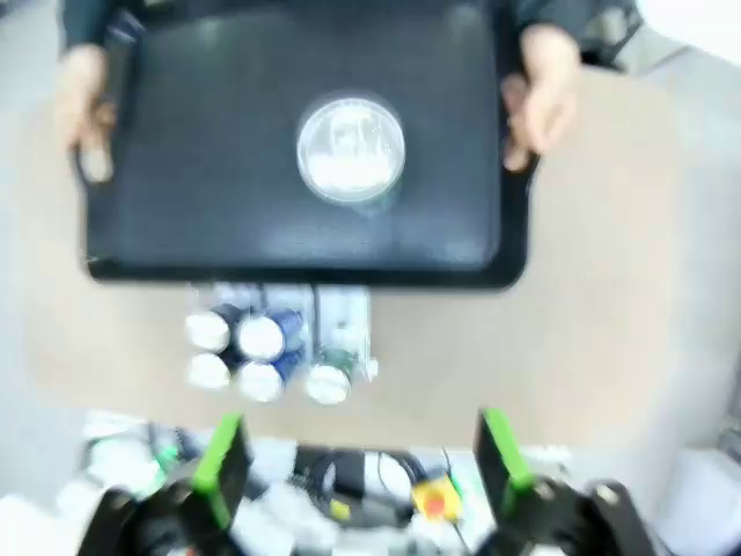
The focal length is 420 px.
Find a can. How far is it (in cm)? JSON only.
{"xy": [271, 335], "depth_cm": 44.8}
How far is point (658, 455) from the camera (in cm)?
150.7
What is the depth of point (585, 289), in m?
0.557
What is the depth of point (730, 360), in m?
1.431
